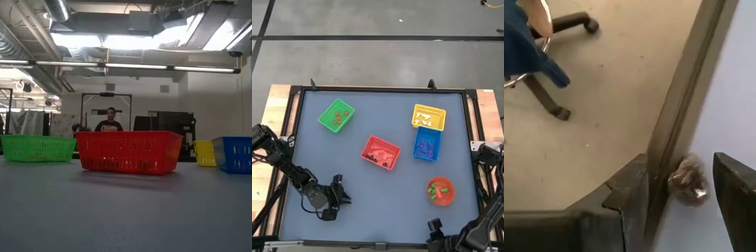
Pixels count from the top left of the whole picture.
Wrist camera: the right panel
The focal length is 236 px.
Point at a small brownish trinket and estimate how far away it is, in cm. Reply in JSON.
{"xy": [689, 182], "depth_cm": 12.2}
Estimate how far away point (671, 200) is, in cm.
12.9
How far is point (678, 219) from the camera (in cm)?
12.8
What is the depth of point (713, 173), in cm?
10.6
